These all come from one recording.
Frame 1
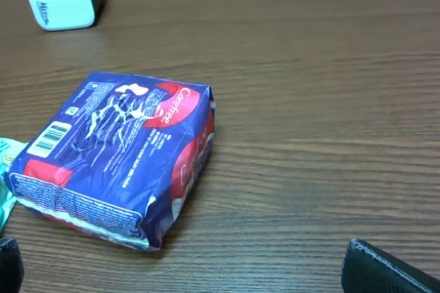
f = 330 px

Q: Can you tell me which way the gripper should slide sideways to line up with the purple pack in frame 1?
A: Left
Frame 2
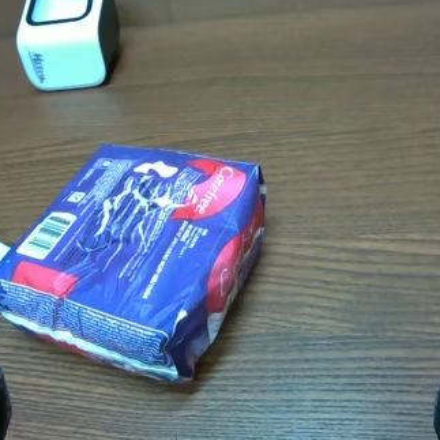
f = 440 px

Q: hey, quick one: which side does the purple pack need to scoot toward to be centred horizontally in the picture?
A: Right
